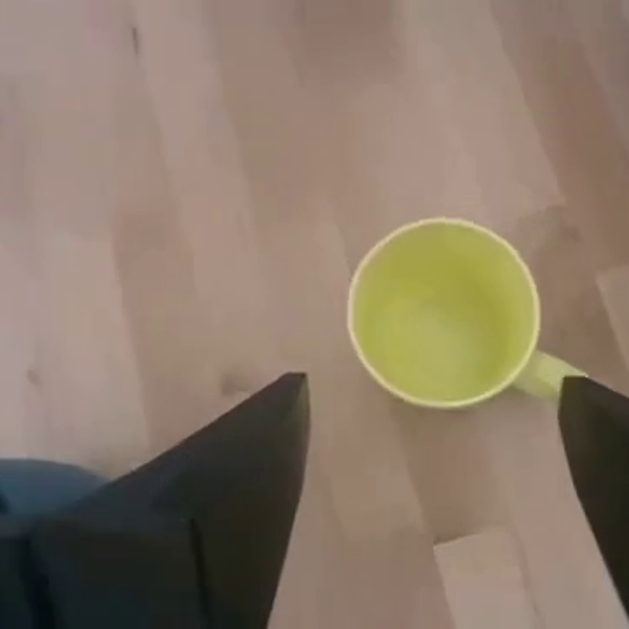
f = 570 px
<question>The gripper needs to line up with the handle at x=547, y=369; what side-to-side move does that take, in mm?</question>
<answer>62 millimetres right</answer>
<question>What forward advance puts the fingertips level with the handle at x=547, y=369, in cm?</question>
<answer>14.2 centimetres</answer>
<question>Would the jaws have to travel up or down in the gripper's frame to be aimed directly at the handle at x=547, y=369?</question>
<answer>down</answer>
